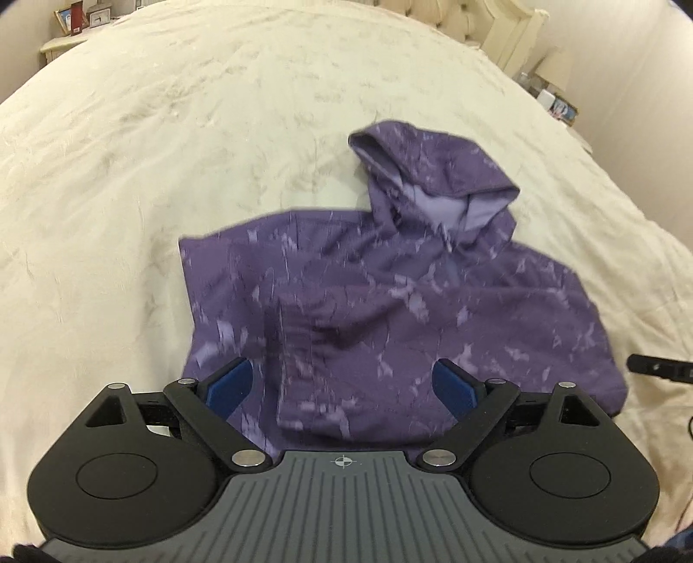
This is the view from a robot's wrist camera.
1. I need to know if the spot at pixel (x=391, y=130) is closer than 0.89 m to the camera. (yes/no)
Yes
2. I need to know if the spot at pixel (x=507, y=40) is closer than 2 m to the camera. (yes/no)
Yes
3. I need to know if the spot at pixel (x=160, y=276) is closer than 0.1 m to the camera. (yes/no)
No
